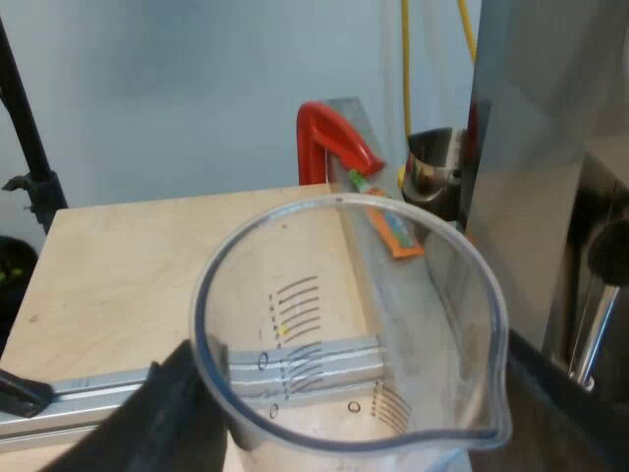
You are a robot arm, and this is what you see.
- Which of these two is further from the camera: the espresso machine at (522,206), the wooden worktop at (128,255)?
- The wooden worktop.
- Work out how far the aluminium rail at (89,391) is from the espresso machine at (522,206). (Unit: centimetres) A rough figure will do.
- roughly 29 cm
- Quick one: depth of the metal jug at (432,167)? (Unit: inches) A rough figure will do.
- Maybe 19 in.
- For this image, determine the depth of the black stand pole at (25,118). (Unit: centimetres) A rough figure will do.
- Somewhere near 74 cm.
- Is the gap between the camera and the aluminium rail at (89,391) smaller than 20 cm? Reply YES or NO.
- NO
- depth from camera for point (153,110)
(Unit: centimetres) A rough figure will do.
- Maybe 106 cm.
